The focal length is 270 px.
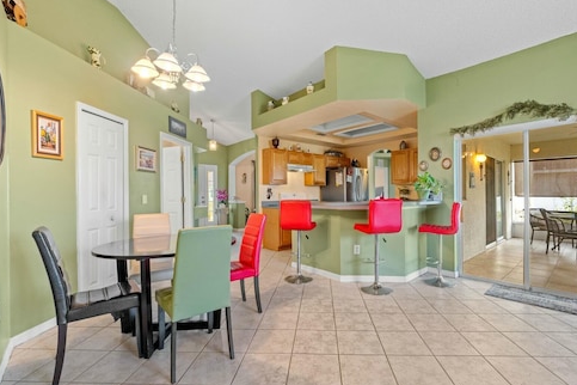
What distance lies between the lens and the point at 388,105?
3.95m

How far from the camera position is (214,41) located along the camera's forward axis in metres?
4.27

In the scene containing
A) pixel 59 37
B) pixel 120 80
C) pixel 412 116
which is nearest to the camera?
pixel 59 37

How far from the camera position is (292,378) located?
5.74 feet

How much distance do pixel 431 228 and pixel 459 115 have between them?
5.48 feet

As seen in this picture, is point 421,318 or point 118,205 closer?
point 421,318

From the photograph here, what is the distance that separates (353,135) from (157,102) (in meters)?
4.24

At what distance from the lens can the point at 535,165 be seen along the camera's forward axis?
353 centimetres

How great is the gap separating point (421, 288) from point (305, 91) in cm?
370

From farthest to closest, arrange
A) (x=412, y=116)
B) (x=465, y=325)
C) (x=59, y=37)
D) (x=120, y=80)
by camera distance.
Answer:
(x=412, y=116) → (x=120, y=80) → (x=59, y=37) → (x=465, y=325)

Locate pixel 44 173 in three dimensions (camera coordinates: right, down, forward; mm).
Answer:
(-2207, -163, 2627)

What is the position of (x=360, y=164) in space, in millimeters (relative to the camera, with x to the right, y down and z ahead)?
(1923, -728, 7124)

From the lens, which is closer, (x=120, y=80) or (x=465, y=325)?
(x=465, y=325)

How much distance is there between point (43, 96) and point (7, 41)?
1.45 ft

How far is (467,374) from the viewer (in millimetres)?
1714

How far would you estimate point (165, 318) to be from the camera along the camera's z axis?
7.54 ft

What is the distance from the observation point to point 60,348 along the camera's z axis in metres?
1.78

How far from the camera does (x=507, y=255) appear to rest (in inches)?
172

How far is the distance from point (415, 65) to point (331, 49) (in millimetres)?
1237

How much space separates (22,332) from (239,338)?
5.86ft

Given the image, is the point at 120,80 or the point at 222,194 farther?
the point at 222,194

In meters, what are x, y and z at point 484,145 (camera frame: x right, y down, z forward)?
(3.10, -0.74, 4.16)

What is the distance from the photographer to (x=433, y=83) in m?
4.03
